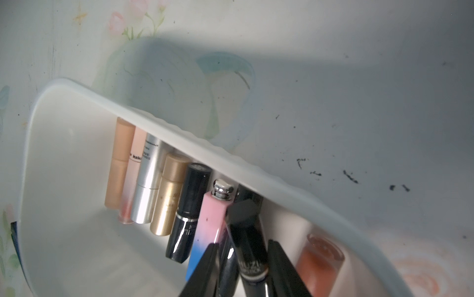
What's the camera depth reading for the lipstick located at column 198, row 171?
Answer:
about 5.0 in
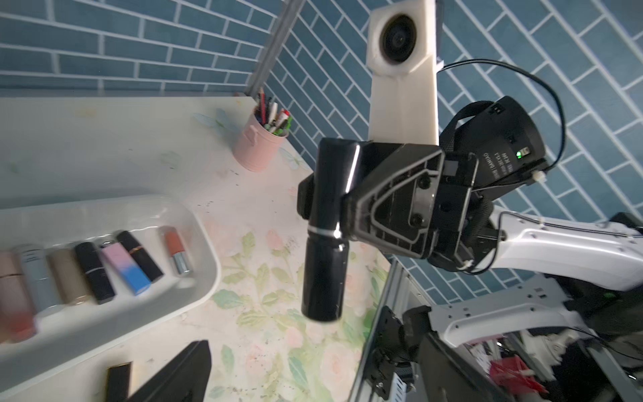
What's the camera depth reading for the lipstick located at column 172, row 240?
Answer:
about 14.1 in
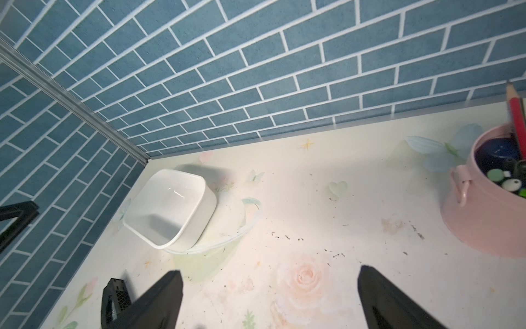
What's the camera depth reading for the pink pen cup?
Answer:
about 7.9 in
